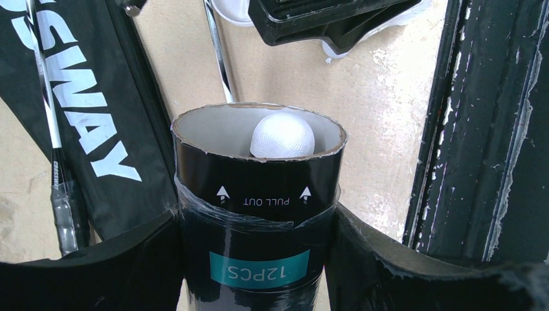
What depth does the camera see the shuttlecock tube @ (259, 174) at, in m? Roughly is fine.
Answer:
Roughly 0.08 meters from the viewpoint.
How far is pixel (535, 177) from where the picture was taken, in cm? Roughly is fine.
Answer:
Roughly 24 centimeters from the viewpoint.
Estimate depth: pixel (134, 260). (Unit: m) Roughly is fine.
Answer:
0.07 meters, roughly.
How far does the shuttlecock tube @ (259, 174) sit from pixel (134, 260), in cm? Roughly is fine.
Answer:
I get 4 centimeters.
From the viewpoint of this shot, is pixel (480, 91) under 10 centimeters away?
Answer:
no
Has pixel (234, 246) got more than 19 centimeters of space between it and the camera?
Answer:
no
